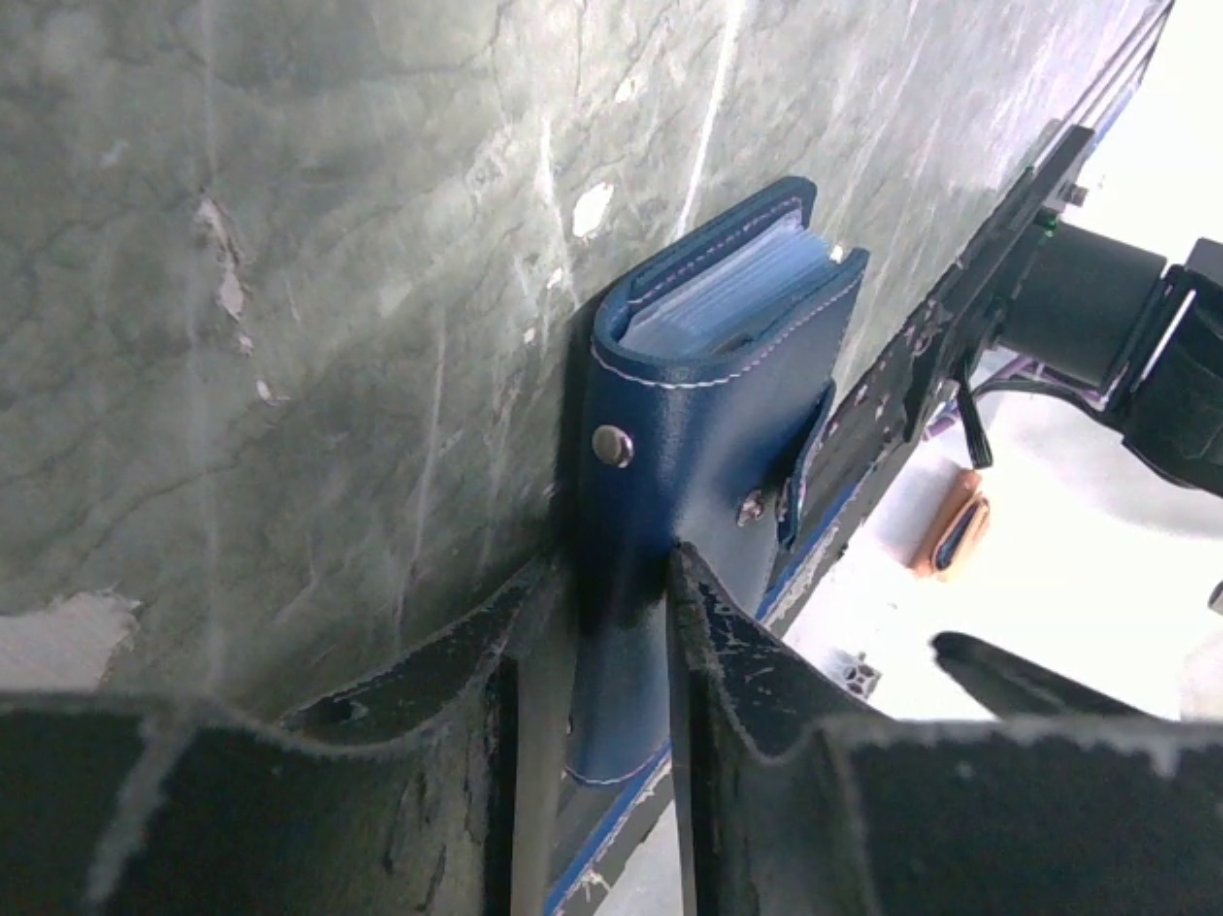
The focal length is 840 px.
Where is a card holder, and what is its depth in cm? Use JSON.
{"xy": [705, 412], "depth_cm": 12.2}
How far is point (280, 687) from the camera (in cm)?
10.3
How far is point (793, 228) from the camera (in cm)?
15.6
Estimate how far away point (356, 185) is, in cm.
7.9
